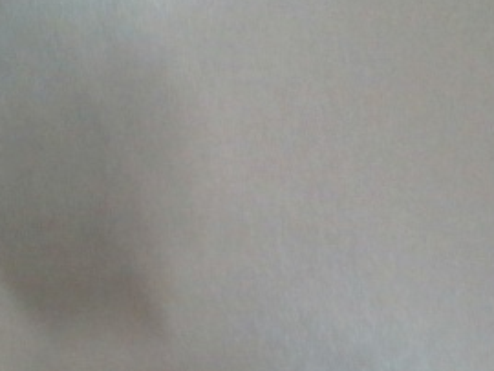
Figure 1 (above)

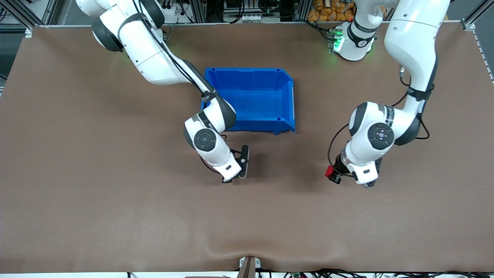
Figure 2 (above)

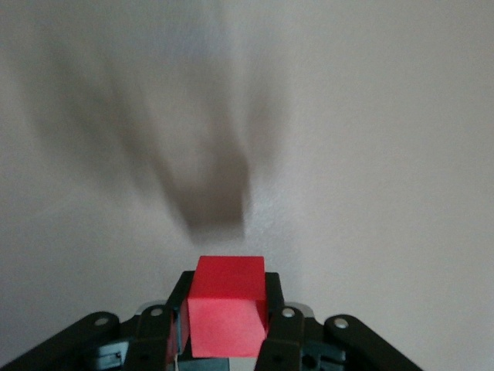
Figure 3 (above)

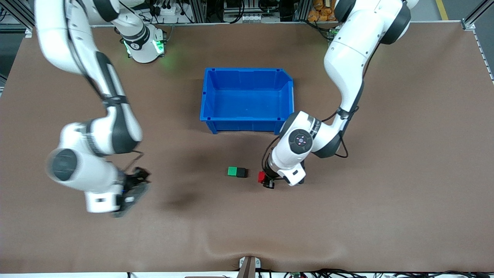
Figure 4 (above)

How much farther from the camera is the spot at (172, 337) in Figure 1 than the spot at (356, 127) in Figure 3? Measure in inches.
1.1 inches
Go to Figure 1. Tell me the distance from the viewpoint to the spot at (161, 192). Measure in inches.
8.1 inches
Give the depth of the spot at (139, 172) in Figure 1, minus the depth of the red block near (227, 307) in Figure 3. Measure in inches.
2.8 inches
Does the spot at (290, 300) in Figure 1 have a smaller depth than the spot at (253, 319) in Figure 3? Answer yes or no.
no
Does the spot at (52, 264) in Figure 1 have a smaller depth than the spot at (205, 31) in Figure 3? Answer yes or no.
no
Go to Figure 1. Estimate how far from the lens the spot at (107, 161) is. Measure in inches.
8.0 inches
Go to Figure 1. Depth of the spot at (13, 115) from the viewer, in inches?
7.8 inches
